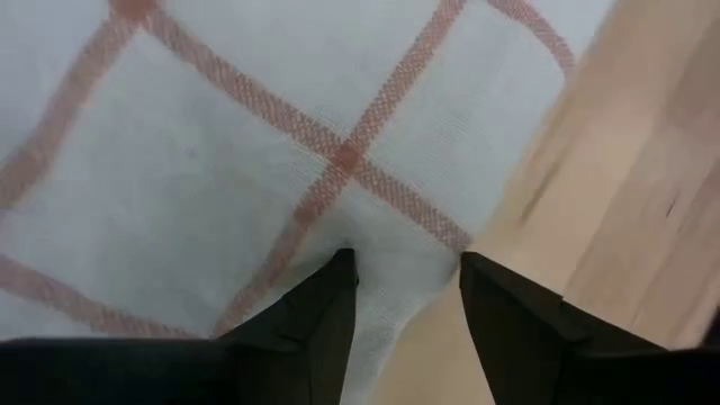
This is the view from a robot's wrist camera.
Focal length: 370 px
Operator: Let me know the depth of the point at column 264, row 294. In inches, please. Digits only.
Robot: 4.0
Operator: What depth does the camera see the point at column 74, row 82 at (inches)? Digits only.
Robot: 3.2
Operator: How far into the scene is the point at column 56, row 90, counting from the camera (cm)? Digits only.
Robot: 8.1
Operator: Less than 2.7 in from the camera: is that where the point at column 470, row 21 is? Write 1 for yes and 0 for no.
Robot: 0
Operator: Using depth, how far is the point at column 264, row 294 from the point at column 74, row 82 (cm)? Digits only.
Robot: 6.8
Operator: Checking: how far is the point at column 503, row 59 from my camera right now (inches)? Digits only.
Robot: 4.4
